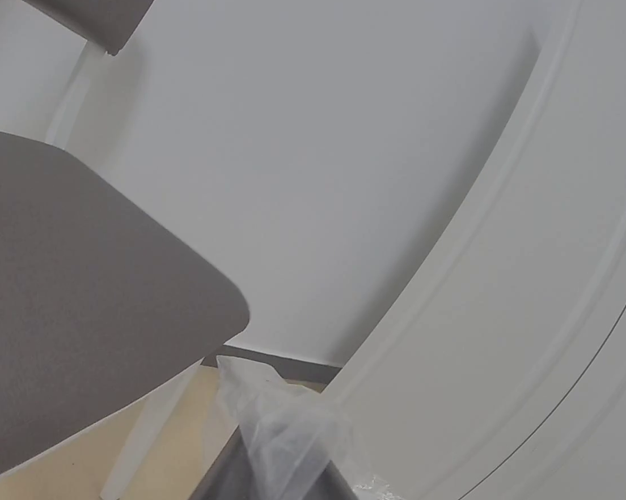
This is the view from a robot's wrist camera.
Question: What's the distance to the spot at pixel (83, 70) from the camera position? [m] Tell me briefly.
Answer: 0.305 m from the camera.

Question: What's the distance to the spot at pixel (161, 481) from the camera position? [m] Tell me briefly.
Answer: 0.392 m from the camera.

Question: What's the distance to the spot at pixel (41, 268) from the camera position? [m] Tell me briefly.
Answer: 0.114 m from the camera.

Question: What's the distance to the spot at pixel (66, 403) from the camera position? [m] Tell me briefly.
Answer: 0.076 m from the camera.

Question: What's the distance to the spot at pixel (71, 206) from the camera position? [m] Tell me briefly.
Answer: 0.188 m from the camera.

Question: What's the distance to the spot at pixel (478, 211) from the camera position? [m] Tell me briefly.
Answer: 0.629 m from the camera.

